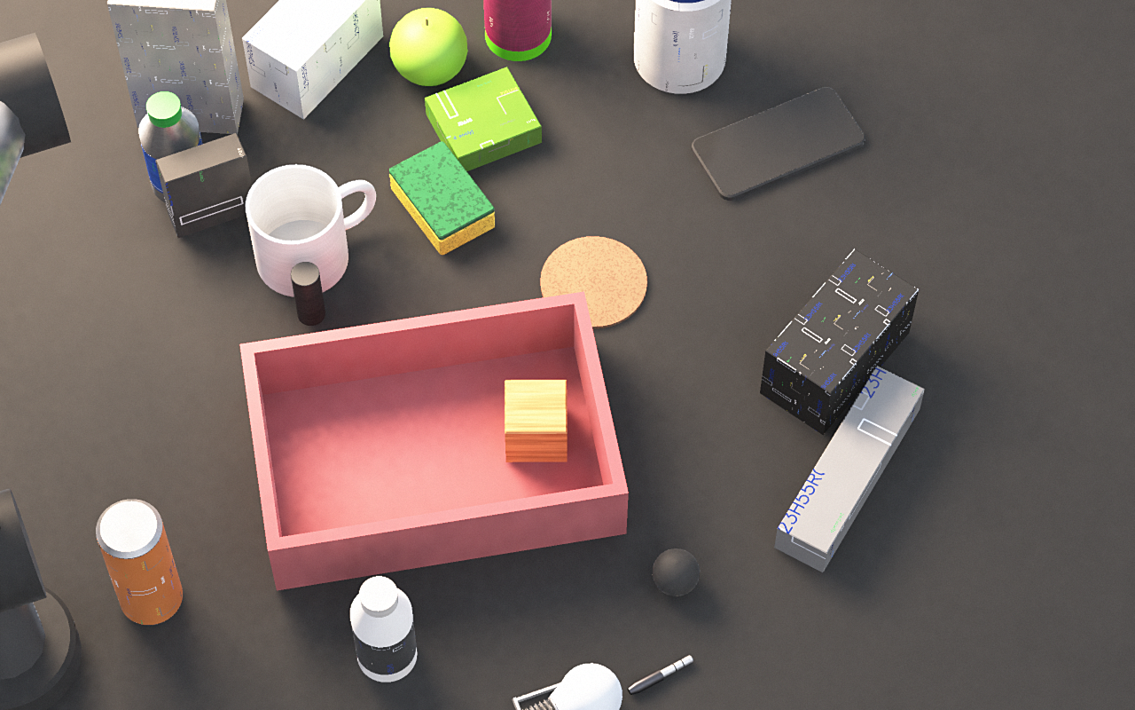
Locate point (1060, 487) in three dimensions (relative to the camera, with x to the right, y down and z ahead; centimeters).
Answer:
(42.5, 11.4, 218.2)

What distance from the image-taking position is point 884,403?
85.87 inches

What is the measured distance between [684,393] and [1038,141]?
434 millimetres

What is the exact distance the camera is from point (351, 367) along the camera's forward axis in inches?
87.11

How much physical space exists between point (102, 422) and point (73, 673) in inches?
9.57

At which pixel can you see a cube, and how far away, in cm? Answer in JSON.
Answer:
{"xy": [536, 421], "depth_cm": 215.1}

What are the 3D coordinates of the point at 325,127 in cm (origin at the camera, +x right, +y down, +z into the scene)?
(-22.7, -21.4, 237.6)

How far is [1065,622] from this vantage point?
83.36 inches

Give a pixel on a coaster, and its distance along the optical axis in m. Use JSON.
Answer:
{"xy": [598, 277], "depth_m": 2.286}

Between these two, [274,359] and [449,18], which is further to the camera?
[449,18]

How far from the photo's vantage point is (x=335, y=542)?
2.076 metres

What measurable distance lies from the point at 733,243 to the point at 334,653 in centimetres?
53.4

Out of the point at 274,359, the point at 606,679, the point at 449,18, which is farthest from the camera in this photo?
the point at 449,18

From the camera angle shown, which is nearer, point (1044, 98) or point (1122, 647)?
point (1122, 647)

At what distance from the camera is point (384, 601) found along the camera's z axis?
1997 millimetres

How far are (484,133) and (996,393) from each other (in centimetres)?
52.5

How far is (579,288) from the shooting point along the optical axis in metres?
2.280

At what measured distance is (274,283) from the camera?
7.452ft

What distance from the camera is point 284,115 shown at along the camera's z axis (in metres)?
2.382
